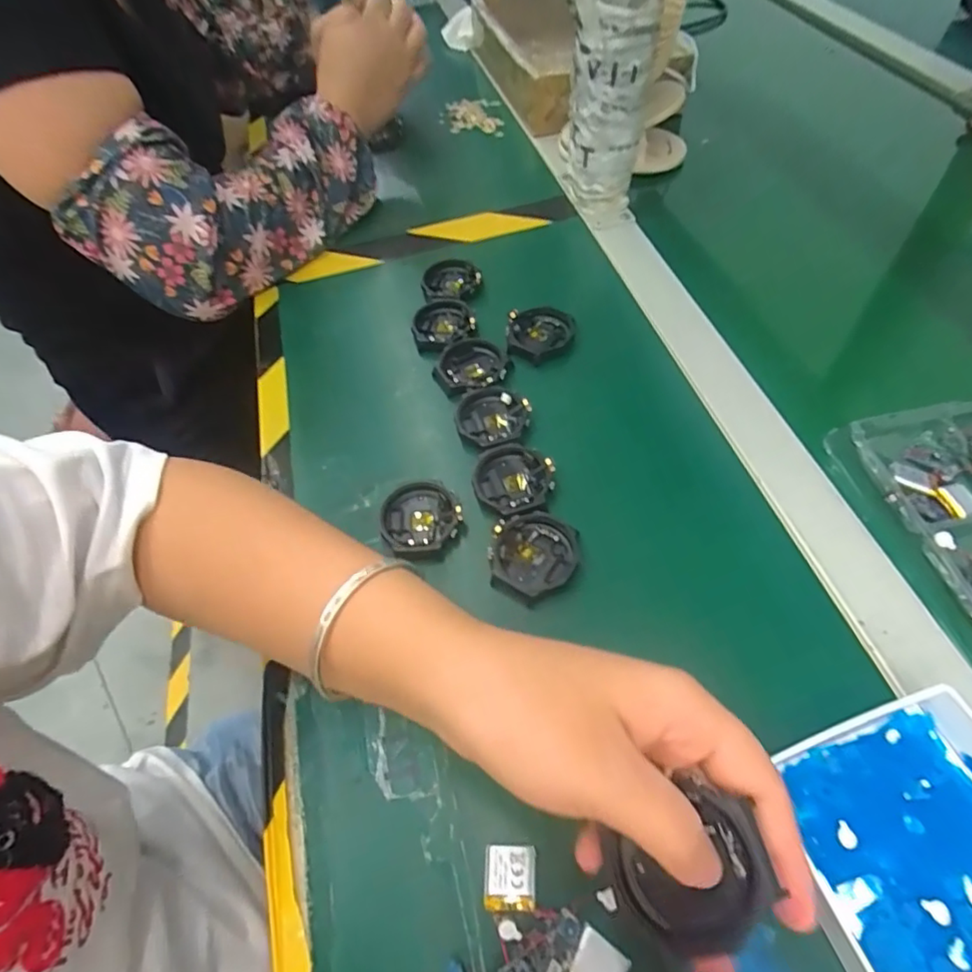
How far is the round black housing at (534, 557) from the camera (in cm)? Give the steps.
Edges: (488, 557), (580, 557)
Actual size ≈ 5.4 cm
Size in pixels = 580 − 488 = 92 px
Focal length ≈ 560 px
Distance = focal length × actual size / size in pixels = 560 × 5.4 / 92 = 32.9 cm
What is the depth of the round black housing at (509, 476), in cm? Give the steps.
Edges: (472, 480), (555, 480)
Actual size ≈ 5.3 cm
Size in pixels = 555 − 472 = 83 px
Distance = focal length × actual size / size in pixels = 560 × 5.3 / 83 = 35.8 cm
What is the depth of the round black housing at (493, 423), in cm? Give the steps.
Edges: (454, 419), (531, 419)
Actual size ≈ 5.2 cm
Size in pixels = 531 − 454 = 77 px
Distance = focal length × actual size / size in pixels = 560 × 5.2 / 77 = 37.8 cm
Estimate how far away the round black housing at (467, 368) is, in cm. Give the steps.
Edges: (433, 378), (507, 355)
Actual size ≈ 5.6 cm
Size in pixels = √((507 − 433)² + (378 − 355)²) = 77 px
Distance = focal length × actual size / size in pixels = 560 × 5.6 / 77 = 40.7 cm
